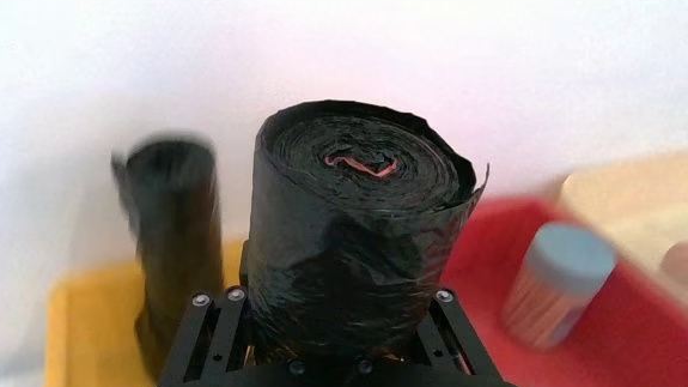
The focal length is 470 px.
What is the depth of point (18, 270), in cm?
28.7
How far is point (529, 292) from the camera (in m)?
0.340
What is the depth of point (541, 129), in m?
0.360
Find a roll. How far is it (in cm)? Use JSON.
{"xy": [317, 236], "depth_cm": 9.9}
